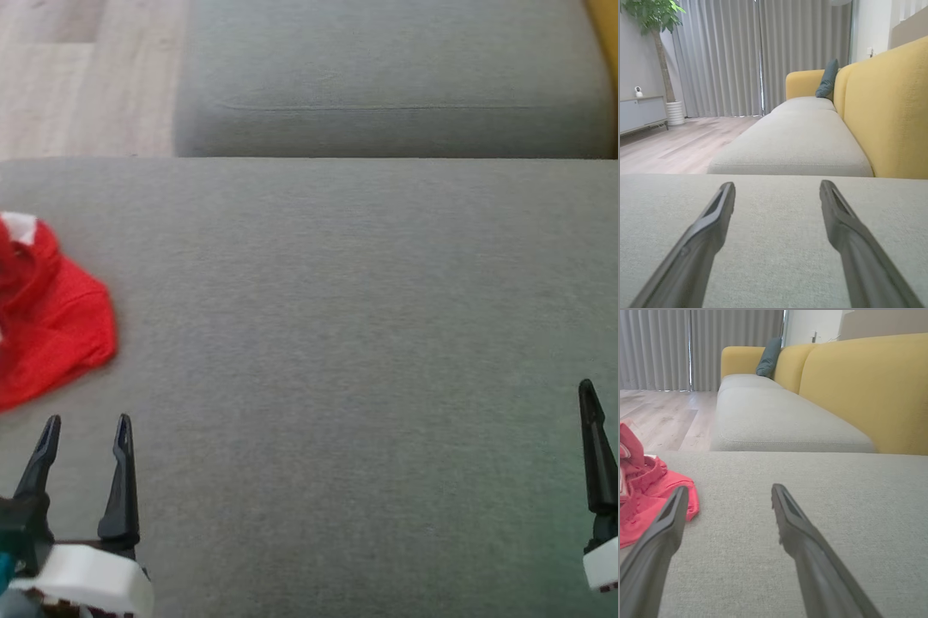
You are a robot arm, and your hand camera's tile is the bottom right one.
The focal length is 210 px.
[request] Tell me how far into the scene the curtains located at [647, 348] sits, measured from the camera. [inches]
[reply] Somewhere near 121.2 in.
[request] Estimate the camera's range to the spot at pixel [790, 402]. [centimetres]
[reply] Maybe 113.7 cm.
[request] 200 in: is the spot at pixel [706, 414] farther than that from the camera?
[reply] no
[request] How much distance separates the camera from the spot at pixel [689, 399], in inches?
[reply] Its depth is about 112.2 in.
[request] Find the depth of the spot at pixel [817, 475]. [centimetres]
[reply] Close to 40.7 cm.
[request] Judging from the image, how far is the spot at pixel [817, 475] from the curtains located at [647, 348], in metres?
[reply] Close to 3.897 m.
